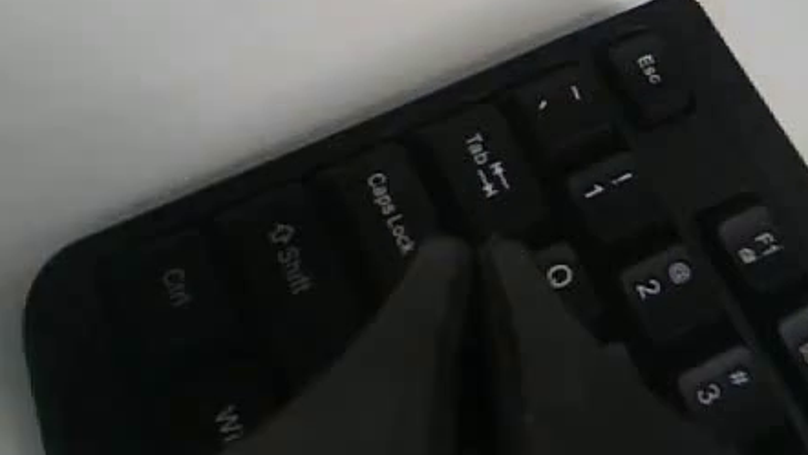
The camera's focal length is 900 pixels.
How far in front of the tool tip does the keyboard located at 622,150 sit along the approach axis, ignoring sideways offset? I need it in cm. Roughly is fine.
5 centimeters
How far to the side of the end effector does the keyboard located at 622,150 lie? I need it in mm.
29 millimeters right
